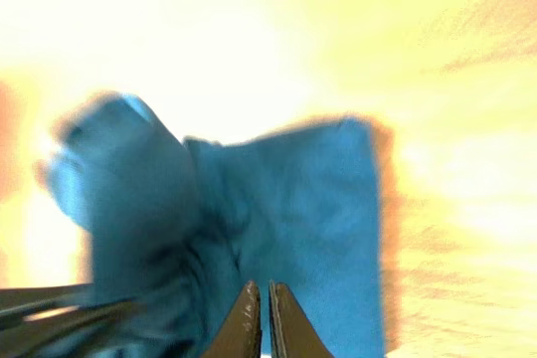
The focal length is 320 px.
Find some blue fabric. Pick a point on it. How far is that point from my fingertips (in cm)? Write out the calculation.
Where the fingertips would meet: pixel (270, 296), depth ≈ 9.5 cm
Blue fabric: pixel (207, 215), depth ≈ 30.8 cm
Ahead = object depth - fingertip depth = 30.8 - 9.5 = 21.3 cm
Right of the fingertips ≈ -6.1 cm
Down from the fingertips ≈ 0.1 cm
Straight-line distance = sqrt(ahead^2 + right^2 + down^2) = sqrt(21.3^2 + (-6.1)^2 + 0.1^2) = 22.2 cm
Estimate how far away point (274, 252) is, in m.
0.28
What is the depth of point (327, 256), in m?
0.26
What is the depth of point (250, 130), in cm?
33.7
